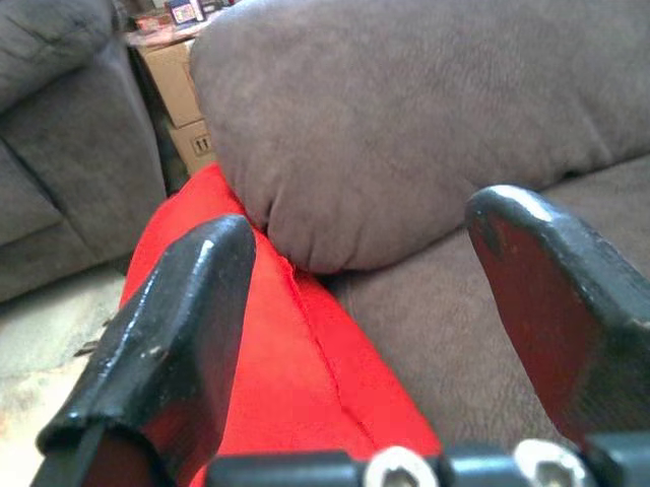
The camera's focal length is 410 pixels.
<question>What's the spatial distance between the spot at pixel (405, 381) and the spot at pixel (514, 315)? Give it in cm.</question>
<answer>13.7</answer>
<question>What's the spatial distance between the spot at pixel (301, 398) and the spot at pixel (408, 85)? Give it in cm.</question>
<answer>19.0</answer>
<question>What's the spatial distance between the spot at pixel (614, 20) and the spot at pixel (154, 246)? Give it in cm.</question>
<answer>37.2</answer>
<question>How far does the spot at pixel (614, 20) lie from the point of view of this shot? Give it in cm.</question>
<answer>27.9</answer>
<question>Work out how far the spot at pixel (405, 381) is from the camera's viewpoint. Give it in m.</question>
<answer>0.209</answer>
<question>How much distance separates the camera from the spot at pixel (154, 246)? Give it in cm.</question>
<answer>31.0</answer>
